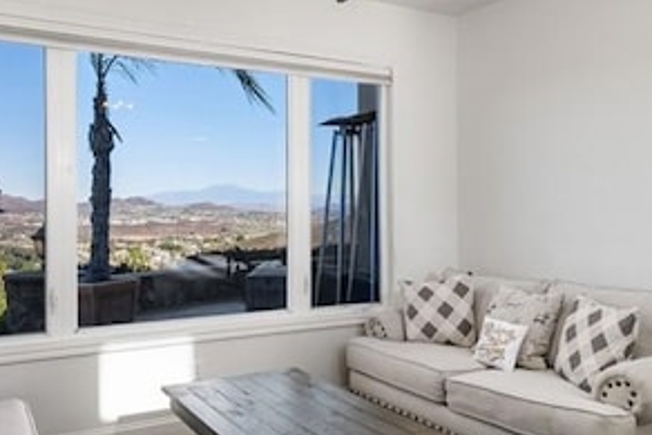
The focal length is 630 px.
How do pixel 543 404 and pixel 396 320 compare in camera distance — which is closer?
pixel 543 404

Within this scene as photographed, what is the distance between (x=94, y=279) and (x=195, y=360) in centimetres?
77

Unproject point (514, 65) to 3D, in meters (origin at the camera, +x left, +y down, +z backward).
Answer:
(-1.32, -1.07, -4.43)

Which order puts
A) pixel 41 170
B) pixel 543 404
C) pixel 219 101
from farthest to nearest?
pixel 219 101
pixel 41 170
pixel 543 404

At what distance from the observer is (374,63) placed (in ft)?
14.7

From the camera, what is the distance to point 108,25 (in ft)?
11.4

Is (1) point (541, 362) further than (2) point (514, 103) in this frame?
No

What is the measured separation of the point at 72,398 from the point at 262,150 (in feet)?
6.23

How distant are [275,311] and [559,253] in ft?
6.22

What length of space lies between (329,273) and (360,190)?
652 mm

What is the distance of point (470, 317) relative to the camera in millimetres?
4072

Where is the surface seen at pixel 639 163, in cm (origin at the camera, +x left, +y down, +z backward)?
(-179, -31, -366)

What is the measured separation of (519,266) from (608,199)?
0.83m

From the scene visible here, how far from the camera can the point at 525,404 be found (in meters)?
2.94

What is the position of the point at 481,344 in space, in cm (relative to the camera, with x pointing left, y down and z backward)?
(-88, 73, -364)

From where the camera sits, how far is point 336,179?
179 inches

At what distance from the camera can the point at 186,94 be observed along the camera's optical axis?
3919 millimetres

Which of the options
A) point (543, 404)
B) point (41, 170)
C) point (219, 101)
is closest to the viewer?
point (543, 404)

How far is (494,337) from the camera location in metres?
3.59

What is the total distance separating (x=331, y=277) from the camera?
4.51 m

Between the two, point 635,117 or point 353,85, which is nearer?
point 635,117

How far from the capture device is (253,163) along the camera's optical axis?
164 inches

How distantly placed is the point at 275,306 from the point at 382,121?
1.55 m
